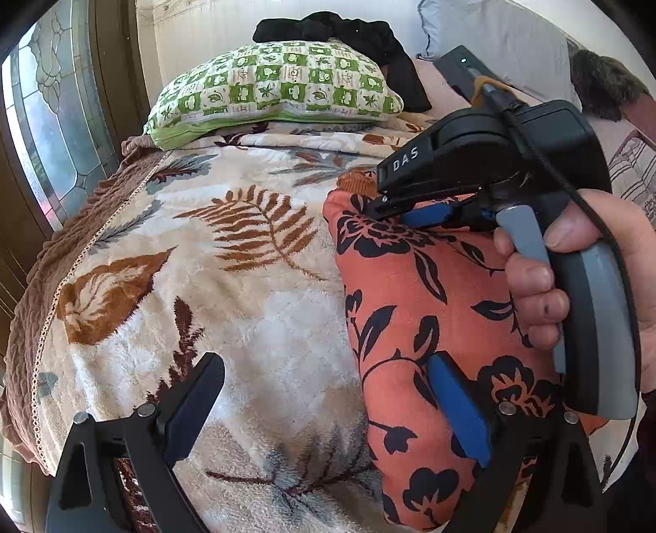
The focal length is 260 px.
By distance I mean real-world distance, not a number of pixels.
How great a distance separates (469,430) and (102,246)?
14.70 inches

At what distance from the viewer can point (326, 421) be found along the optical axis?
0.127 metres

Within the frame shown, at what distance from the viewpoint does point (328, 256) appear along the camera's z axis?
0.728ft

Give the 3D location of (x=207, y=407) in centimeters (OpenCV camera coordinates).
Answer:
(-4.7, 5.4, 8.2)

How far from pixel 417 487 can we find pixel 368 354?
6.6cm

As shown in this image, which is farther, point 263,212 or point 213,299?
point 263,212

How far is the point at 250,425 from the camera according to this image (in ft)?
0.395

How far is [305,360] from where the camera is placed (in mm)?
154

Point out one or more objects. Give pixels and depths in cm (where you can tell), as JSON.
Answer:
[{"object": "leaf-patterned blanket", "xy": [239, 287], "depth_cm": 18.9}, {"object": "leaded glass window", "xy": [40, 117]}, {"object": "grey pillow", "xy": [494, 33]}, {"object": "orange garment", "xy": [422, 296], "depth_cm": 12.6}, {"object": "green checked pillow", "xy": [274, 91], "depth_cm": 38.2}]

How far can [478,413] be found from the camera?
0.207 ft

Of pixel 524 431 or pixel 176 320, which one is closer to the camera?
pixel 524 431

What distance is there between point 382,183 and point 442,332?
8.6 cm

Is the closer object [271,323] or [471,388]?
[471,388]

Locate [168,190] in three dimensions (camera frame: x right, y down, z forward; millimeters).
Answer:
(-234, -116, 323)

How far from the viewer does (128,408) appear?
4.61 inches

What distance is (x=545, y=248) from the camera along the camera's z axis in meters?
0.090

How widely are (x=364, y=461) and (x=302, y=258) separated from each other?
16.1cm

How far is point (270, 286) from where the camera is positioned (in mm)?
193
